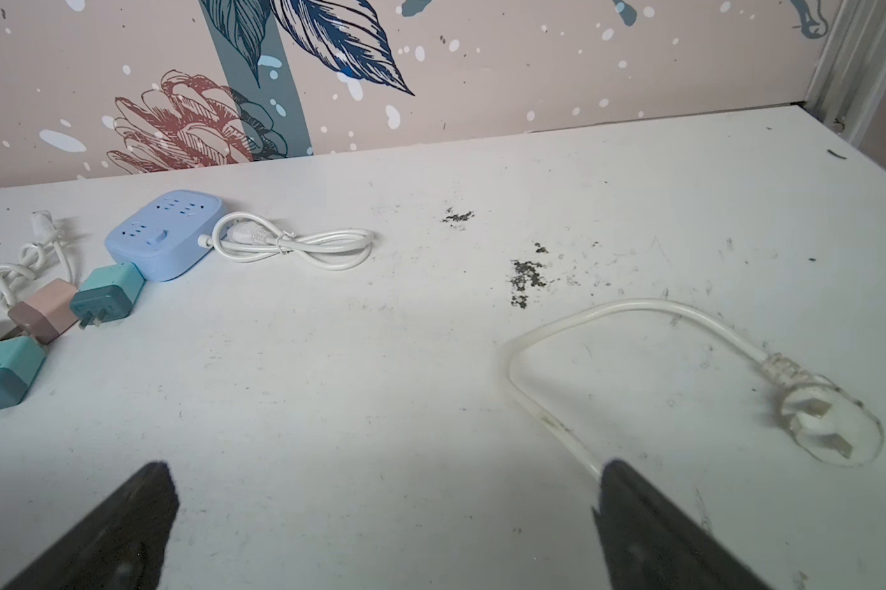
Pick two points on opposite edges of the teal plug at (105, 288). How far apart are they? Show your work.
Actual size ~ 4.8 cm
Opposite edges: (100, 267), (114, 319)
Apparent size = sqrt((114 - 100)**2 + (319 - 267)**2) = 54 px
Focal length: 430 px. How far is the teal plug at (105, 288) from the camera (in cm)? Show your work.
Distance = focal length * actual size / apparent size = 430 * 4.8 / 54 = 38.2 cm
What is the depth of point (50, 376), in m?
0.335
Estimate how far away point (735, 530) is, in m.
0.190
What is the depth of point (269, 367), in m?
0.304
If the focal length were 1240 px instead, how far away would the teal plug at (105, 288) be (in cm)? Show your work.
Distance = focal length * actual size / apparent size = 1240 * 4.8 / 54 = 110.2 cm
